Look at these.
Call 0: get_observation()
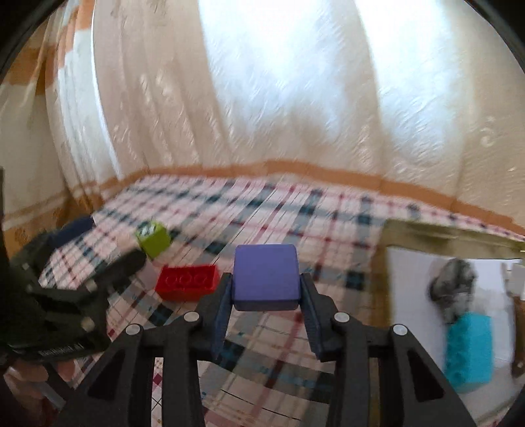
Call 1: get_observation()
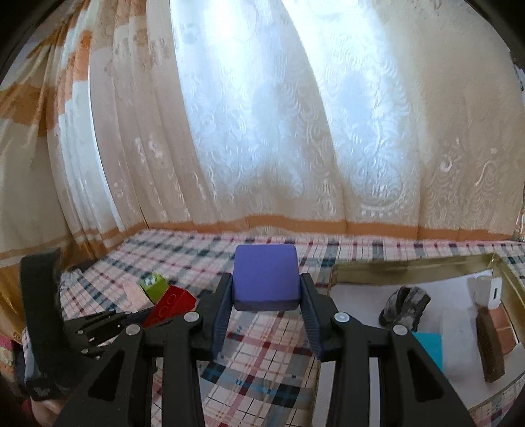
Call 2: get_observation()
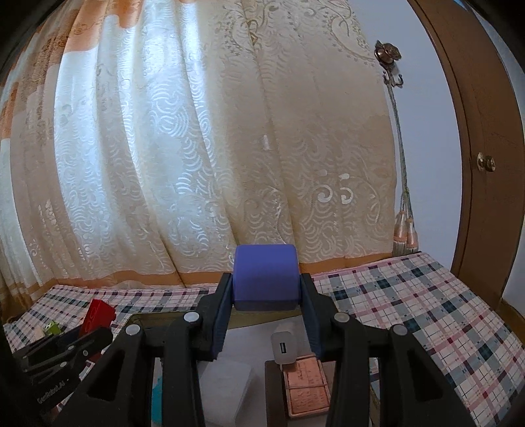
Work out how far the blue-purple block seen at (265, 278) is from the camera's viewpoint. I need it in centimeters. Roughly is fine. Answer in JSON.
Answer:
{"value_cm": 11}
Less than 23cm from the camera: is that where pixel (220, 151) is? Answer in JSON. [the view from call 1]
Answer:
{"value": false}
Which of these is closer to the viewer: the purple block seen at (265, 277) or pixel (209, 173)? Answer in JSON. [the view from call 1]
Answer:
{"value": "purple block seen at (265, 277)"}
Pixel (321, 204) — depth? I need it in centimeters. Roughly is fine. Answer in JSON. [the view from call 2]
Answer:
{"value_cm": 32}
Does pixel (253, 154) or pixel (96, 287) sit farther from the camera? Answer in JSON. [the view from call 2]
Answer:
{"value": "pixel (96, 287)"}
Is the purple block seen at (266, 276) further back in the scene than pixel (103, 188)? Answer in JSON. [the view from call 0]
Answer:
{"value": false}
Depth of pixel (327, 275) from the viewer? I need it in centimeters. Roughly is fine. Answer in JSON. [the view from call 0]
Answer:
{"value_cm": 20}
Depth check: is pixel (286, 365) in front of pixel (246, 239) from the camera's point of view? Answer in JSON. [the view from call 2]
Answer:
{"value": true}
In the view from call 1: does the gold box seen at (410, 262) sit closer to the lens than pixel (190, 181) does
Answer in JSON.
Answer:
{"value": true}
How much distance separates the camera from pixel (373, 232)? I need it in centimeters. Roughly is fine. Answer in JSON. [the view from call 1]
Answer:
{"value_cm": 35}
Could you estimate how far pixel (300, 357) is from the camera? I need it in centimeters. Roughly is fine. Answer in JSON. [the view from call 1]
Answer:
{"value_cm": 18}
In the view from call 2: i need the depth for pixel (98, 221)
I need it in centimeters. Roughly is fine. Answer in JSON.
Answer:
{"value_cm": 37}
